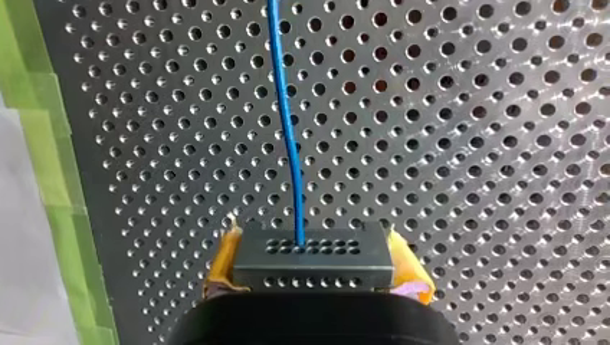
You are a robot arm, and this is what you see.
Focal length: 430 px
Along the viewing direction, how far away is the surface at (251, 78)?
0.29 meters
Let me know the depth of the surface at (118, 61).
0.30 meters
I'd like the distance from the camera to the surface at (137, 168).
0.33 meters
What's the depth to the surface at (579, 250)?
0.30 meters
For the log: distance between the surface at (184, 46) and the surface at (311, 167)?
0.12 meters
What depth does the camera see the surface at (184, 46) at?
0.29 meters
